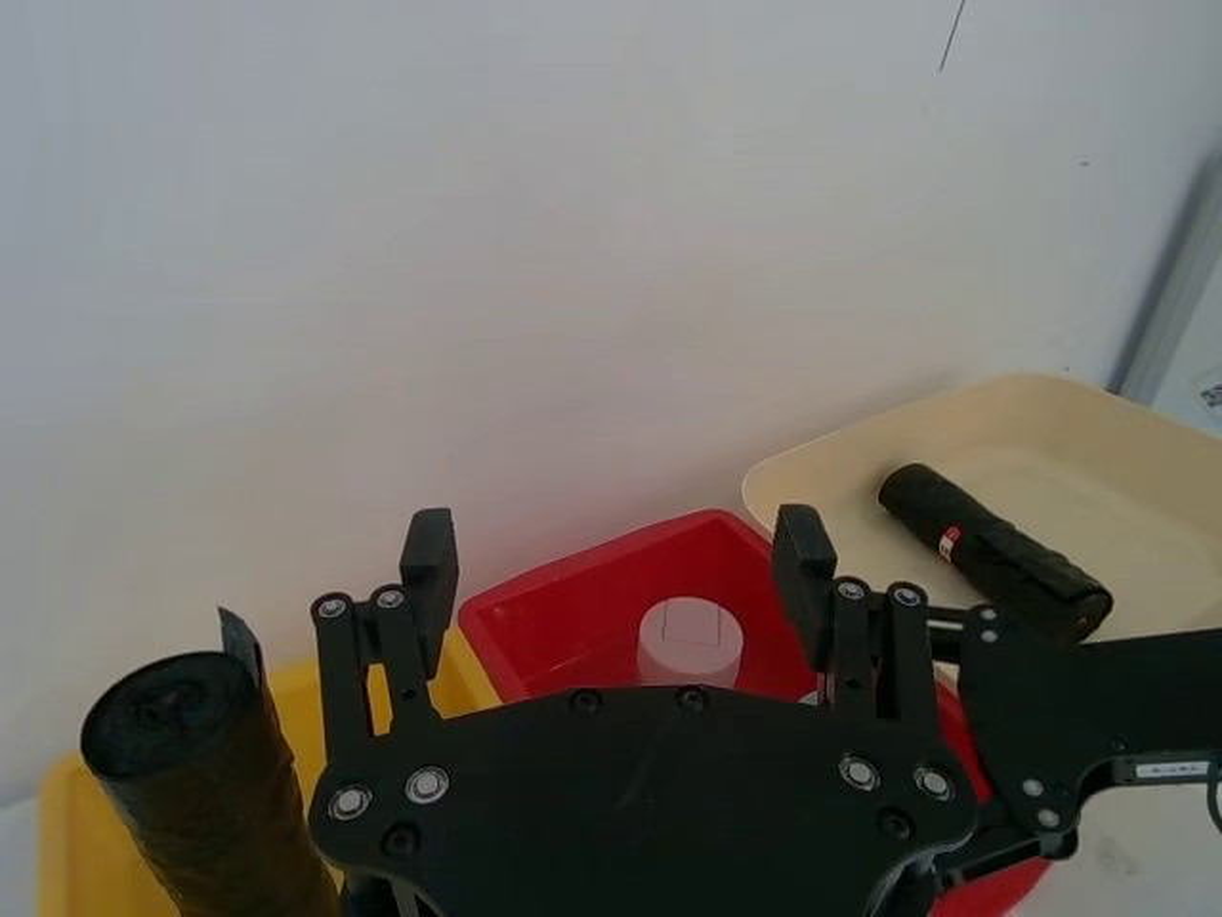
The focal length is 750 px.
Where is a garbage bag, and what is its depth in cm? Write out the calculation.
Position in the image: (993, 551)
Endpoints: (883, 485), (1098, 627)
Size in pixels = sqrt((1098 - 883)^2 + (627 - 485)^2) = 258 px
True size: about 17.5 cm
Distance = focal length * true size / size in pixels = 750 * 17.5 / 258 = 50.9 cm
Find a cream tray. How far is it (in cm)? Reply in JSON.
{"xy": [1146, 459], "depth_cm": 62.2}
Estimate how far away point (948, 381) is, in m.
0.66
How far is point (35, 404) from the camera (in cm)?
30.2
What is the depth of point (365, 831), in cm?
10.0
